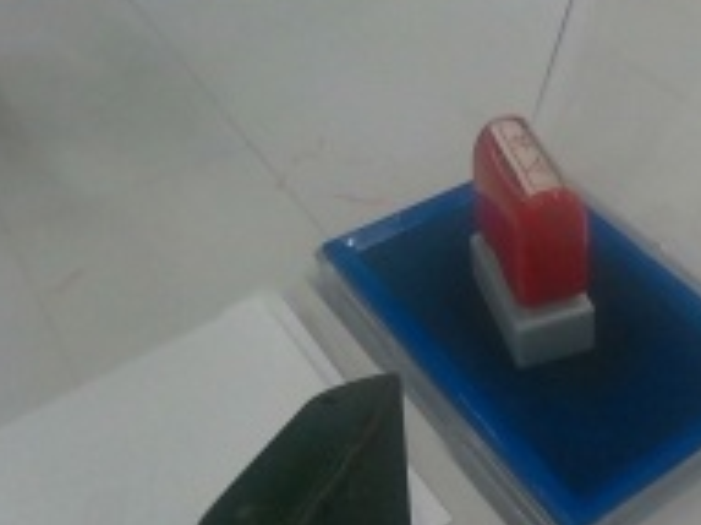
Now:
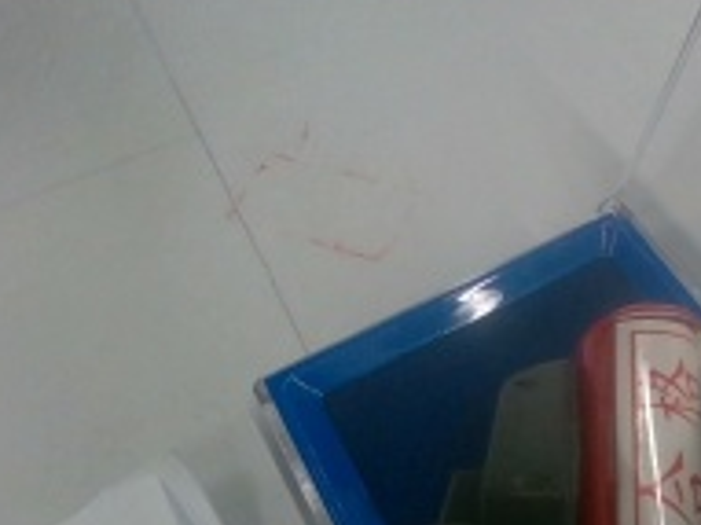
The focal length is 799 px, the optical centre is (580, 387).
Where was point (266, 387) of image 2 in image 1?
[323, 252]
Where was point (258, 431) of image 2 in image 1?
[314, 288]
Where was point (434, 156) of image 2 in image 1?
[408, 149]
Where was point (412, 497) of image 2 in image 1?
[418, 293]
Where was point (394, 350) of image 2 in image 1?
[399, 229]
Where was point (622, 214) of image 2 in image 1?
hidden
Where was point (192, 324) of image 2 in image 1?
[263, 242]
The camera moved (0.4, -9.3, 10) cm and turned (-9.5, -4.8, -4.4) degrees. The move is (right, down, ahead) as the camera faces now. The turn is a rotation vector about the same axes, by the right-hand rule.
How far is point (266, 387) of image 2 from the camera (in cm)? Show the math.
In image 1: (323, 252)
Lens distortion: small
Without the rotation = (323, 252) rotated by (9.5, 4.8, 4.4) degrees = (402, 98)
Disparity in y = 98 - 387 = -289 px
Pixels from centre = 98 - 387 = -289 px
Depth = (focal length * move down - pixels from centre * move ahead) / disparity = (799 * (-9.3) - (-289) * 10) / (-289) = (-7430.7 - (-2890)) / (-289) = -4540.7 / (-289) = 15.7 cm
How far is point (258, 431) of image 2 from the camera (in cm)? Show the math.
In image 1: (314, 288)
Lens distortion: small
Without the rotation = (314, 288) rotated by (9.5, 4.8, 4.4) degrees = (392, 135)
Disparity in y = 135 - 431 = -296 px
Pixels from centre = 135 - 387 = -252 px
Depth = (focal length * move down - pixels from centre * move ahead) / disparity = (799 * (-9.3) - (-252) * 10) / (-296) = (-7430.7 - (-2520)) / (-296) = -4910.7 / (-296) = 16.6 cm
